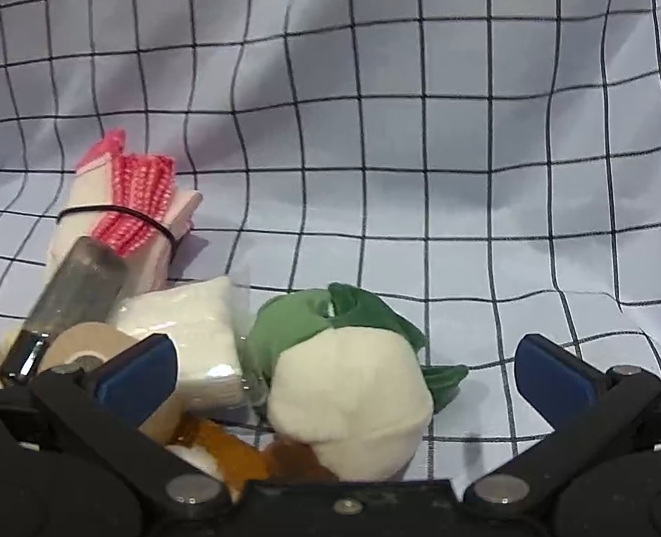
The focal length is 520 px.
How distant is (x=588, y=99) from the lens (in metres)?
0.248

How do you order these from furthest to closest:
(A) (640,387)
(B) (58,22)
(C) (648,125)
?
1. (B) (58,22)
2. (C) (648,125)
3. (A) (640,387)

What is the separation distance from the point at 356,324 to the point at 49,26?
273mm

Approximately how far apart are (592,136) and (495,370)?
0.139m

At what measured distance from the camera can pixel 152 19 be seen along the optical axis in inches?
10.95

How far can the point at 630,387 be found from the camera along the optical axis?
7.9 cm

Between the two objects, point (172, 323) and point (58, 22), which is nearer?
point (172, 323)

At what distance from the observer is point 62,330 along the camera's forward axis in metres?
0.177

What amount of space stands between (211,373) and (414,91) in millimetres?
179

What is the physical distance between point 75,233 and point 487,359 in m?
0.200

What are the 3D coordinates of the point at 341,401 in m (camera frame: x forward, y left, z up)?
(0.162, -0.003, -0.042)

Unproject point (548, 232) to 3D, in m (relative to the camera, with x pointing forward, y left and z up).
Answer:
(0.277, -0.122, 0.018)

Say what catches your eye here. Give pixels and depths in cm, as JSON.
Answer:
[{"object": "plush", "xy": [348, 402], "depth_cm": 16.1}]

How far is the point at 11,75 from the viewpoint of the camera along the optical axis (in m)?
0.295

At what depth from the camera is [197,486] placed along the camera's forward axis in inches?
2.33

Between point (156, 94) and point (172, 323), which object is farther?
point (156, 94)

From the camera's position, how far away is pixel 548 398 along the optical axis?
4.15 inches

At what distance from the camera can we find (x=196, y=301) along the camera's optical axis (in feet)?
0.696
